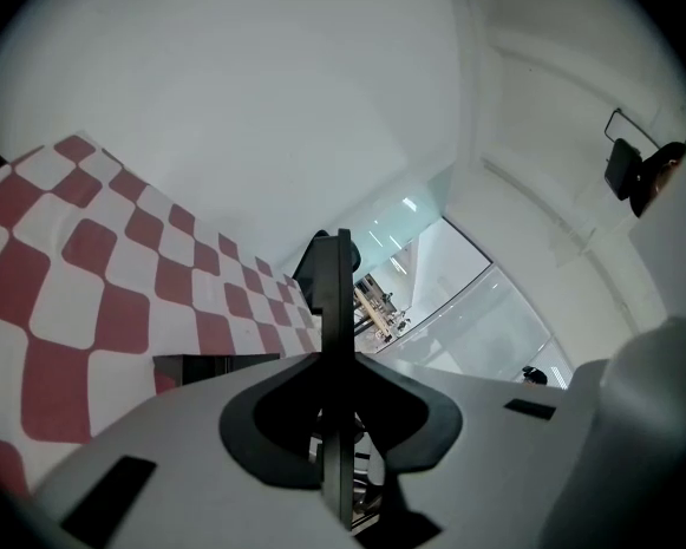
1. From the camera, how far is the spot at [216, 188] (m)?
0.739 m
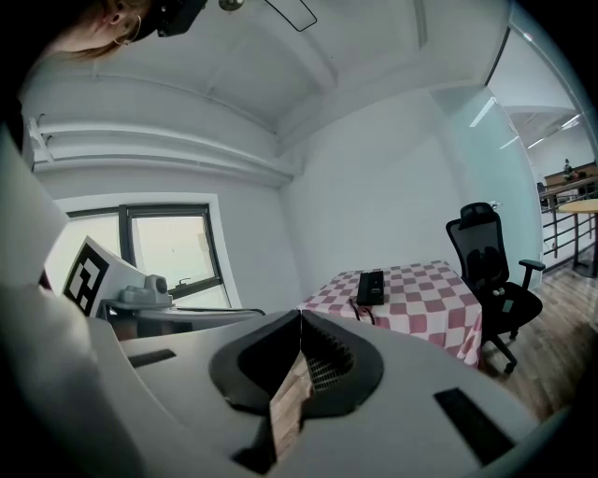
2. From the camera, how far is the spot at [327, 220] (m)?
1.236 m
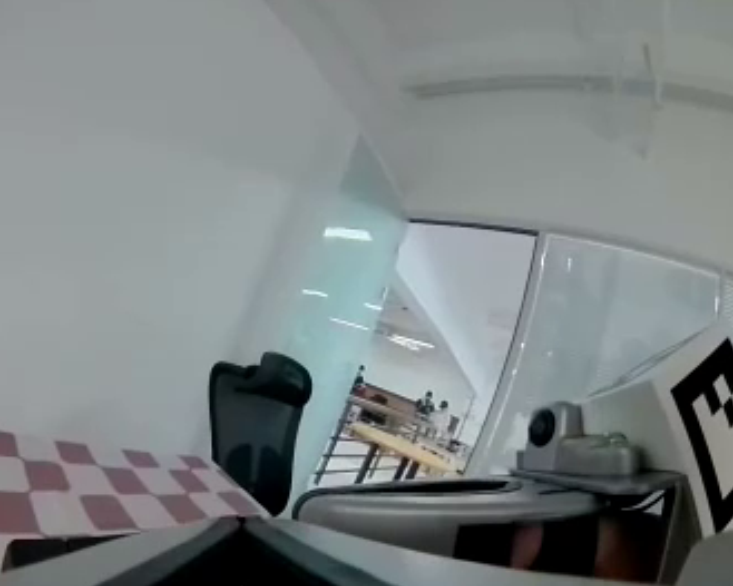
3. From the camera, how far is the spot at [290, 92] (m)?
1.507 m
